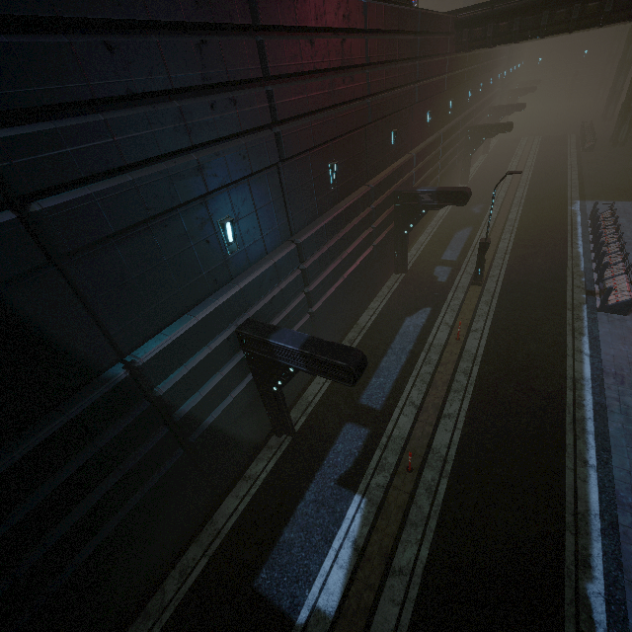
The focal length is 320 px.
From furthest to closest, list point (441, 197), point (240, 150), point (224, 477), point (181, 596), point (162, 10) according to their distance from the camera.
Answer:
point (441, 197)
point (224, 477)
point (181, 596)
point (240, 150)
point (162, 10)

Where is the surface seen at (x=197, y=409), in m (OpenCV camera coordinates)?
(-3.00, 2.37, 8.03)

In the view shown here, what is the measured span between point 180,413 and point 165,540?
144 inches

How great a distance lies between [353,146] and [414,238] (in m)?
11.2

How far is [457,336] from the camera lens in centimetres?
1380

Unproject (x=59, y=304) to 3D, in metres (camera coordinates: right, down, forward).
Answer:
(-4.25, -0.19, 5.25)

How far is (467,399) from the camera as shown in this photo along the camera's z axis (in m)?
11.4

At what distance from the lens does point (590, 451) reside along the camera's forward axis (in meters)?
9.38

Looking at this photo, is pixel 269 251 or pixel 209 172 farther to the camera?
pixel 269 251

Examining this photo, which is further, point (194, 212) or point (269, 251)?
point (269, 251)

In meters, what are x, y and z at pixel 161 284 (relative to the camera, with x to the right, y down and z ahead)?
(-3.28, -0.66, 6.71)

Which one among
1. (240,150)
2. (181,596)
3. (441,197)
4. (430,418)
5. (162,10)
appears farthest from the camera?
(441,197)

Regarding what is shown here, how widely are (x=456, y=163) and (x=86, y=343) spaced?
3080cm

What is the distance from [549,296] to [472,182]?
20.0m

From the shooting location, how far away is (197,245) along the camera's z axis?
725 centimetres

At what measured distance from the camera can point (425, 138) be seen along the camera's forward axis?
771 inches

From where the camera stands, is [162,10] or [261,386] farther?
[261,386]

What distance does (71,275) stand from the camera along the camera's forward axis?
5.30 meters

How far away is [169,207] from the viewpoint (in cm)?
629

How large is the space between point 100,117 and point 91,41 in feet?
3.21

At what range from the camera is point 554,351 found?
41.4 ft

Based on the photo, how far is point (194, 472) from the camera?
867 cm

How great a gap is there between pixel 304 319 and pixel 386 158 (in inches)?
369
